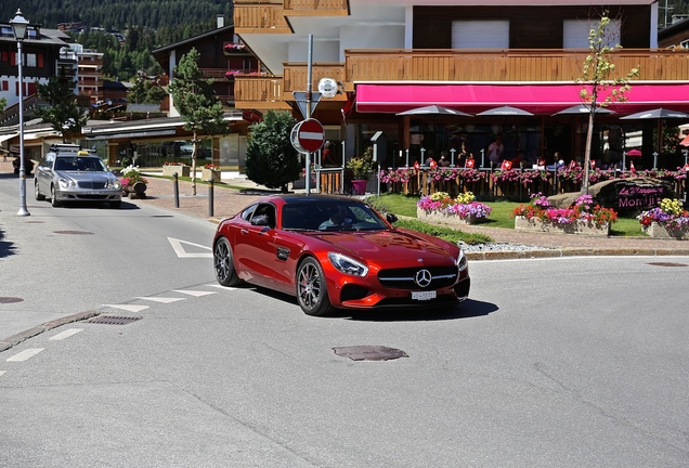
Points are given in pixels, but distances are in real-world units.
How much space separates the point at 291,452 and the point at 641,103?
29141mm

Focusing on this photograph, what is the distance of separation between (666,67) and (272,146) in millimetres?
15059

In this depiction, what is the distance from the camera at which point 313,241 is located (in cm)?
1192

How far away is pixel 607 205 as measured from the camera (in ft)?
86.1

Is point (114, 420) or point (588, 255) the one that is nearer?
point (114, 420)

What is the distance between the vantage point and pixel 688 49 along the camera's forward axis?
35.5 metres

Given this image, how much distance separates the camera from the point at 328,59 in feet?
145

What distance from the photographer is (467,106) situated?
33.9m

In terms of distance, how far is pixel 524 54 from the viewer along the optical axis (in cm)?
3509

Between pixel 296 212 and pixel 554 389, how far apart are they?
575 cm

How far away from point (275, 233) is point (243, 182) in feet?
128

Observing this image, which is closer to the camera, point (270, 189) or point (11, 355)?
point (11, 355)

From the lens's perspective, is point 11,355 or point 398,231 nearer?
point 11,355

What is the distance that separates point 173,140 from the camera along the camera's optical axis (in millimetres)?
72375

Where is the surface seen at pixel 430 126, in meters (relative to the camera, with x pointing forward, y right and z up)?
(36.75, 3.10, 3.88)

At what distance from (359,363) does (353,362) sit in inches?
2.6

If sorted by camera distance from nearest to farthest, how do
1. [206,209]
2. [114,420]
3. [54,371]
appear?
[114,420], [54,371], [206,209]

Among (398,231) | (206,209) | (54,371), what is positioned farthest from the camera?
(206,209)

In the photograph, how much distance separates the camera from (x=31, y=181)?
48.4 m

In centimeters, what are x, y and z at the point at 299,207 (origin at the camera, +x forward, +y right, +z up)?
(1309, -58, 34)

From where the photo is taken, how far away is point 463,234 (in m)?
20.3

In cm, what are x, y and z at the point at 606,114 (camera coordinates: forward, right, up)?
(3562, 914, 418)

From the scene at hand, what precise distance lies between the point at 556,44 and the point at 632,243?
18598 millimetres
